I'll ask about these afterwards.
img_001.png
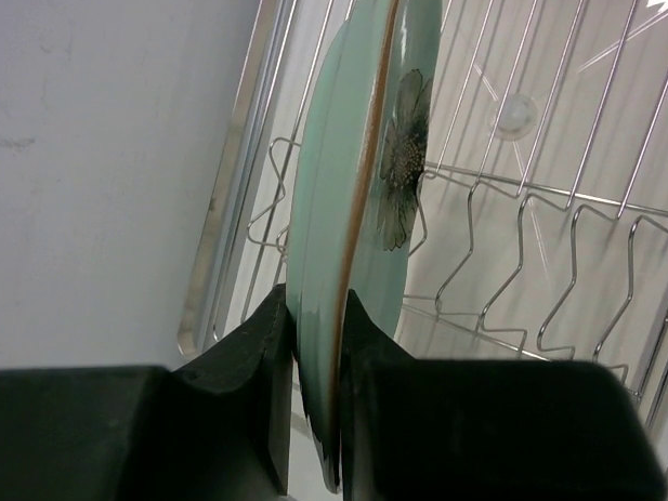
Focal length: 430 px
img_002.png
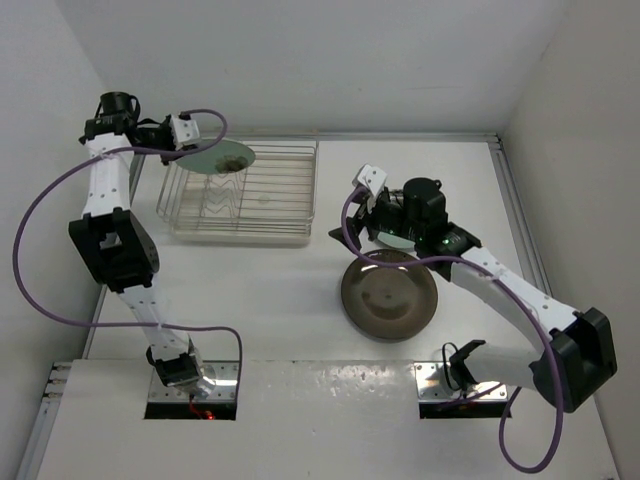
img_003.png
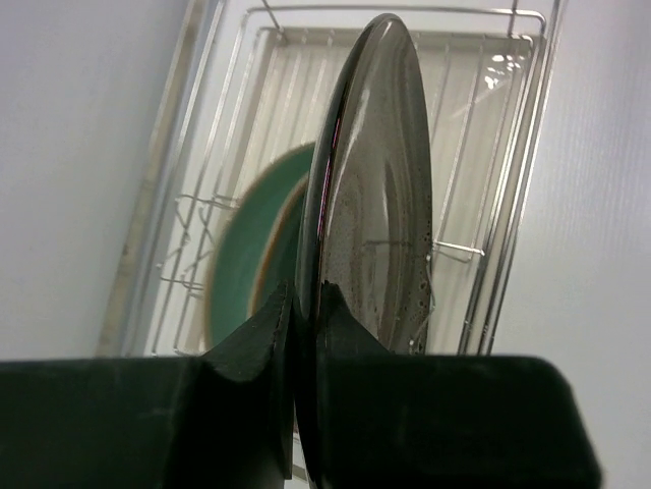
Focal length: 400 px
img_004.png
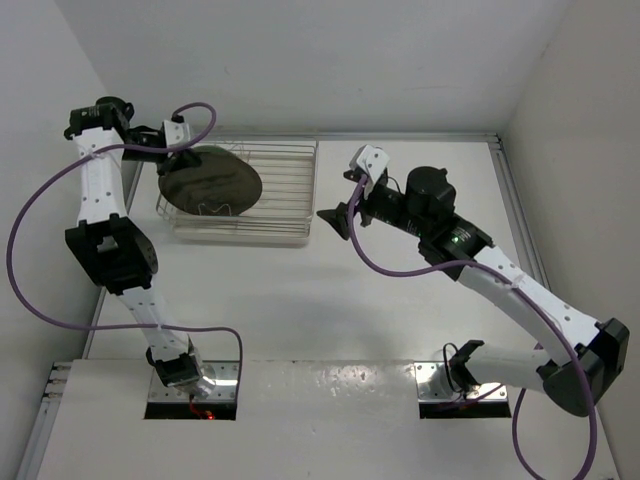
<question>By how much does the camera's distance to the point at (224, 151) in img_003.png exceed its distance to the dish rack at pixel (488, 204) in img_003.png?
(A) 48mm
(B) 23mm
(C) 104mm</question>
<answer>C</answer>
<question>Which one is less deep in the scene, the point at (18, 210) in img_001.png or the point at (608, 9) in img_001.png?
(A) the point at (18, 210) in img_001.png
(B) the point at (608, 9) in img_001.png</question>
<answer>B</answer>
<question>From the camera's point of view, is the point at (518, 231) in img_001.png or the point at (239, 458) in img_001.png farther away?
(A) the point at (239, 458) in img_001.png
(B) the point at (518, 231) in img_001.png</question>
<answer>B</answer>
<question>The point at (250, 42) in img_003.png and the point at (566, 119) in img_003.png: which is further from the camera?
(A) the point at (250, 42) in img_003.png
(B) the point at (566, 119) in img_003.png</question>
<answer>A</answer>
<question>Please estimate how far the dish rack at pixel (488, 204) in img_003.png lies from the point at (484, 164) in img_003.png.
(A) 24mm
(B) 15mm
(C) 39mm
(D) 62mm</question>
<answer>C</answer>
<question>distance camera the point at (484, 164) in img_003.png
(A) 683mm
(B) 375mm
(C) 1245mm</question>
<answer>B</answer>
